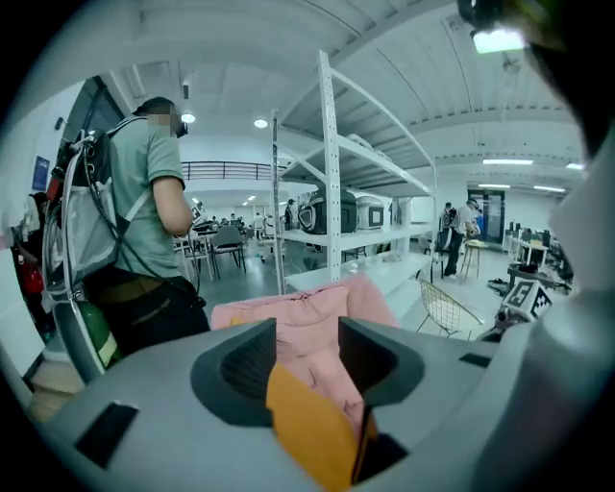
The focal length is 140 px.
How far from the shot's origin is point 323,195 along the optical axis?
71.2 centimetres

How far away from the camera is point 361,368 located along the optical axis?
0.244 feet

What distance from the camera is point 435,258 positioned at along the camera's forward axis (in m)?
2.007

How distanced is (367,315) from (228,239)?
199.7 cm

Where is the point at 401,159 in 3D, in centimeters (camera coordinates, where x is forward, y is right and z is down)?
(138.6, 110.8, -104.8)

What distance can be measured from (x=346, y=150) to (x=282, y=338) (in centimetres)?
74.5

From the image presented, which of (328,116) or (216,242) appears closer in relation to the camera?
(328,116)

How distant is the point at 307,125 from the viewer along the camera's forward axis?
35.87 inches

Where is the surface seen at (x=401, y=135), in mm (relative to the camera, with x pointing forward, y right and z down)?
(918, 790, -942)

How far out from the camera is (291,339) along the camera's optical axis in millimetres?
421

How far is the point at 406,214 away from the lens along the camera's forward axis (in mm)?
1884

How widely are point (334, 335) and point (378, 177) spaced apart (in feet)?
3.557

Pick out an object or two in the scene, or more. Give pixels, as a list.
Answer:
- green shirt (145, 211)

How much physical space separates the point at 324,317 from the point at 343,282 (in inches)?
6.32

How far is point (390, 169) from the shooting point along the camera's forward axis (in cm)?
71.3

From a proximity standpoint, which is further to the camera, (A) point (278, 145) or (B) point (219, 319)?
(A) point (278, 145)

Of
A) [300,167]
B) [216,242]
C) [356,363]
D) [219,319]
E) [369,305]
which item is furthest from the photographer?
[216,242]

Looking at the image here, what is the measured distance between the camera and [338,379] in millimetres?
440
